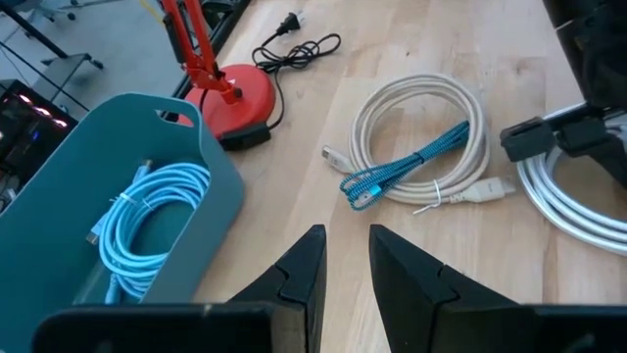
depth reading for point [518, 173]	29 centimeters.
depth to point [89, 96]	254 centimeters.
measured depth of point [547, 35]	36 centimeters.
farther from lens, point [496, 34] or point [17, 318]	Point [496, 34].
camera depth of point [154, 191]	40 centimeters.
